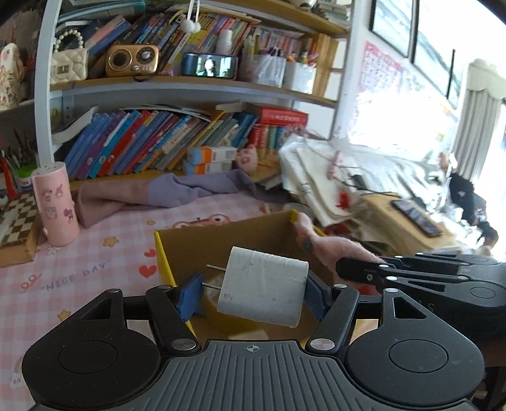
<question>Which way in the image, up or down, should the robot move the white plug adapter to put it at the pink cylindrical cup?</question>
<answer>up</answer>
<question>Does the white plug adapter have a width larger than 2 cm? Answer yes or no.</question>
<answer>yes</answer>
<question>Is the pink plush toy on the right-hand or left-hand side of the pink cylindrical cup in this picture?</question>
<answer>right</answer>
